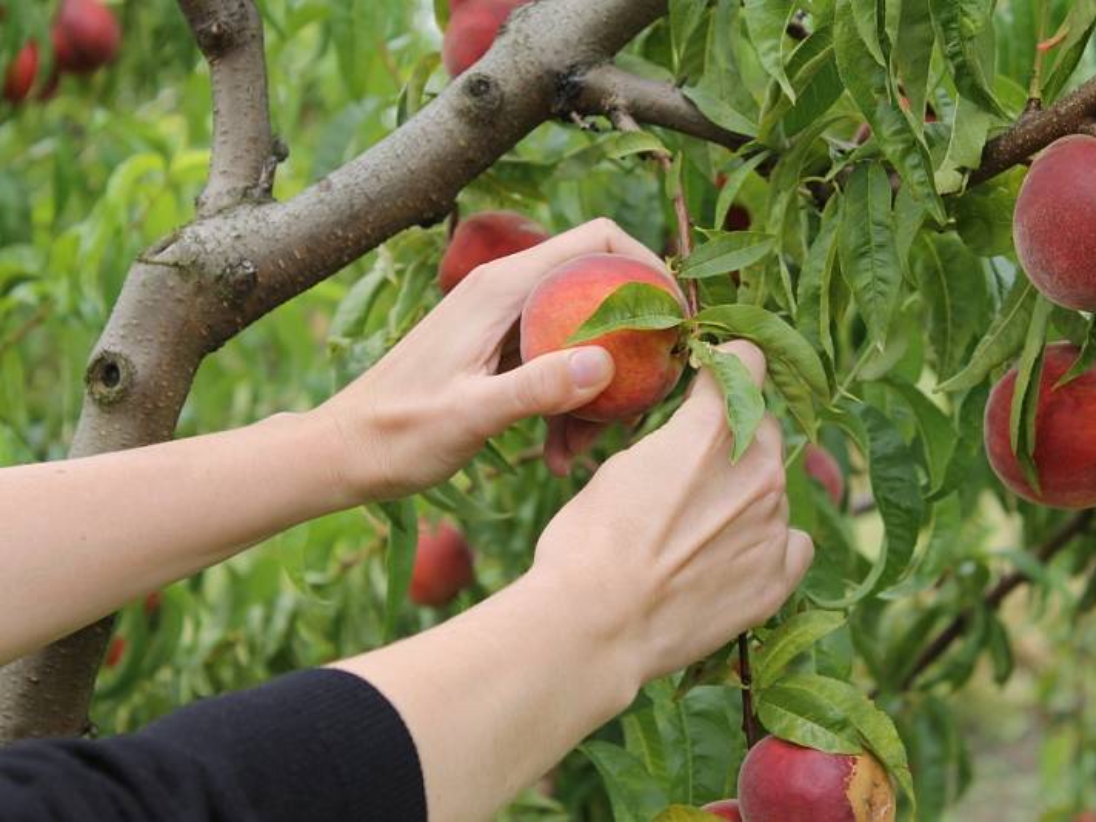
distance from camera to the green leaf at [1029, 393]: 101.4 centimeters
